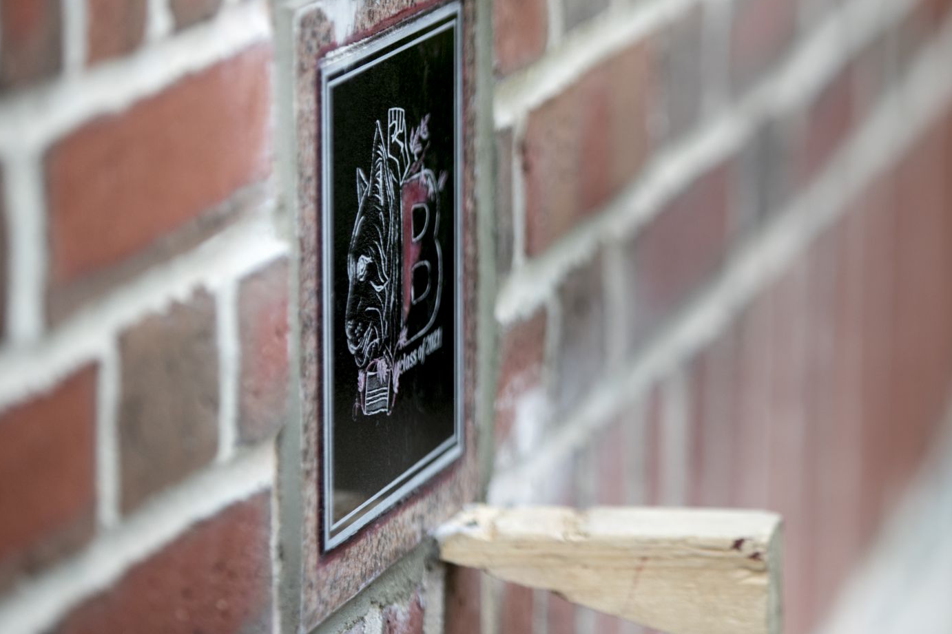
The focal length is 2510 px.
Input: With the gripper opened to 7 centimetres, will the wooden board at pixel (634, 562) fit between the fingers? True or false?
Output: true
